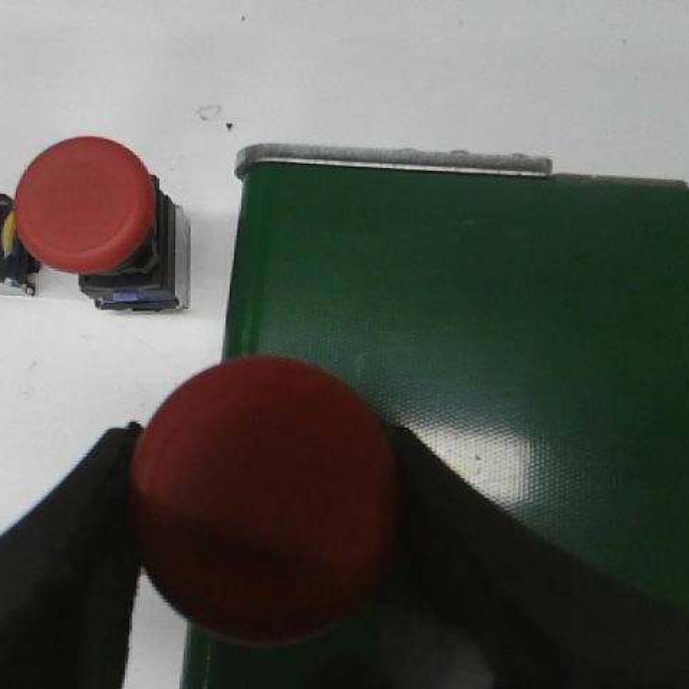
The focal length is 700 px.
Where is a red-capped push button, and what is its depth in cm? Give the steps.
Location: (264, 470)
Edges: (264, 356), (264, 642)
Size in the image = 642 - 356 = 286 px
Actual size ≈ 4.1 cm
Depth = focal length · actual size / size in the image = 700 · 4.1 / 286 = 10.0 cm
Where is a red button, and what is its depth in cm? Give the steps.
Location: (85, 204)
Edges: (16, 205), (155, 205)
Size in the image = 155 - 16 = 139 px
Actual size ≈ 3.7 cm
Depth = focal length · actual size / size in the image = 700 · 3.7 / 139 = 18.6 cm
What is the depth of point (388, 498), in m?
0.10
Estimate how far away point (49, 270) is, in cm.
26.5
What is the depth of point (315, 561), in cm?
9.8
